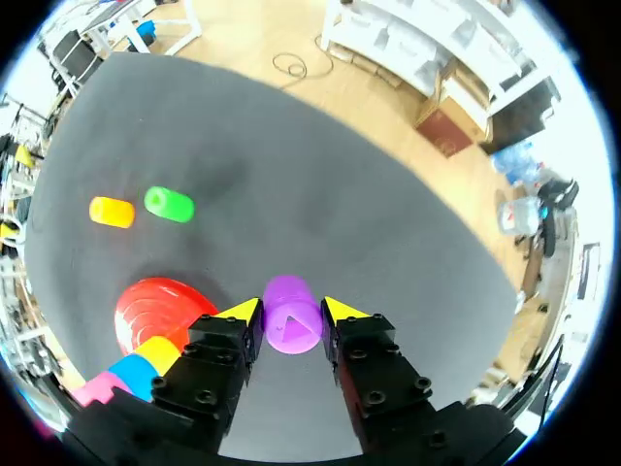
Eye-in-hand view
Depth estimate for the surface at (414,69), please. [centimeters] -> Close to 87.7 cm.
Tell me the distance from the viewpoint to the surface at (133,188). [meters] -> About 0.193 m.
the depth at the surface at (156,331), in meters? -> Approximately 0.165 m.
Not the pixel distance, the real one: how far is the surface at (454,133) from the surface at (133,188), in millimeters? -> Approximately 1322 mm.
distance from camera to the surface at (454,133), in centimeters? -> Close to 80.8 cm.
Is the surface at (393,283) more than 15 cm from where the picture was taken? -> yep
